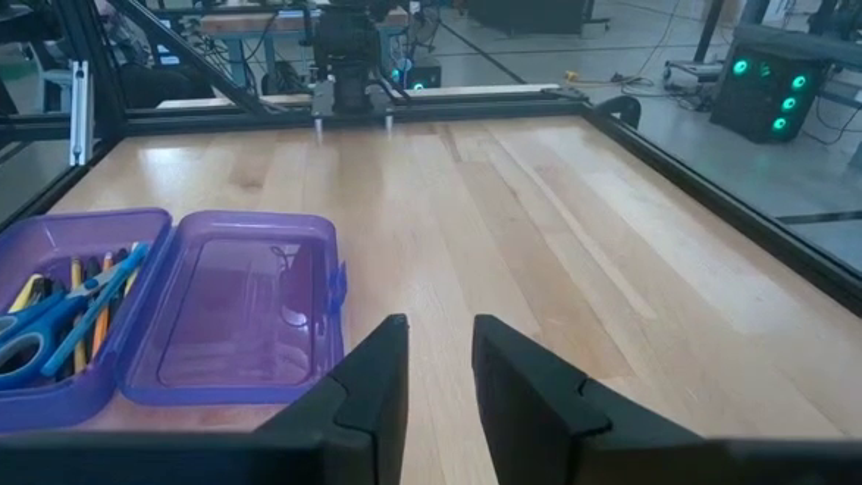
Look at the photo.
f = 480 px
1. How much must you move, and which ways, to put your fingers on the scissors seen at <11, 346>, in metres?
left 0.252; down 0.099; forward 0.167
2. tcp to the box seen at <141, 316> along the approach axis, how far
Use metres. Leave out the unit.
0.202
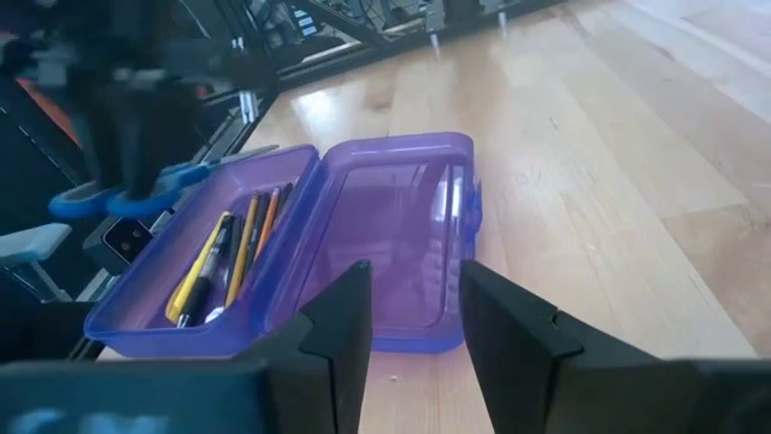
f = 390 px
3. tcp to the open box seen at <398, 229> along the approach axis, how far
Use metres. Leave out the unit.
0.182
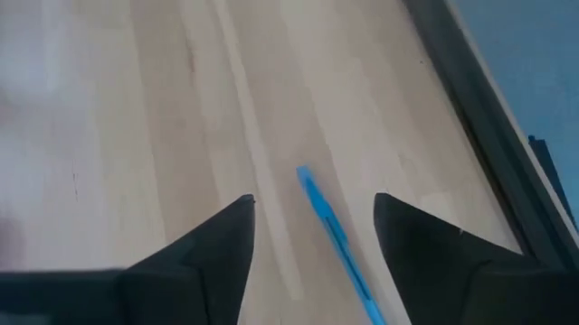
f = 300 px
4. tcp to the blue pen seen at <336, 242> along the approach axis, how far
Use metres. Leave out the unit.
0.082
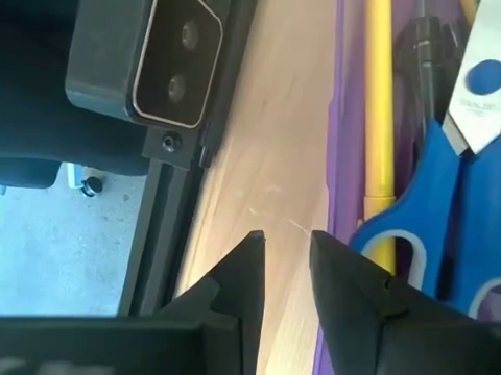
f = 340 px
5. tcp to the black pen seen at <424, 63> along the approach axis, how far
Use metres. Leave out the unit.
0.013
